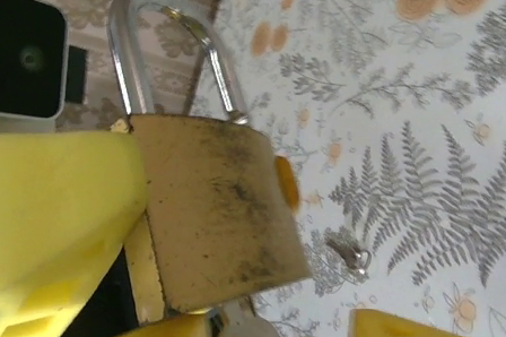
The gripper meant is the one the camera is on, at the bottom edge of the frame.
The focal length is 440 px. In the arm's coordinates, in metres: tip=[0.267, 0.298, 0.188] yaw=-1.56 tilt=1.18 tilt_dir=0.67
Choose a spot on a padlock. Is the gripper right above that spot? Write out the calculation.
Padlock: pixel (219, 242)
Spot straight below the gripper: (279, 331)
Offset right in the image ≈ 0.005 m, ignoring height (the point only appears left of the landing spot because of the viewpoint)
Offset up in the image ≈ 0.017 m
Image right, in the arm's axes = (cos(yaw), sin(yaw)) = (cos(-1.56), sin(-1.56)) = (0.011, -1.000)
Image up, in the arm's axes = (-sin(yaw), cos(yaw)) = (1.000, 0.011)
Move = offset right × image right + offset up × image up = 0.005 × (0.011, -1.000) + 0.017 × (1.000, 0.011) = (0.017, -0.005) m
Target = tip + move = (0.267, 0.298) + (0.017, -0.005) = (0.284, 0.293) m
Distance to move = √(0.017² + (-0.005)²) = 0.018 m
Lined up (within 0.02 m)? 0.018 < 0.02, so yes
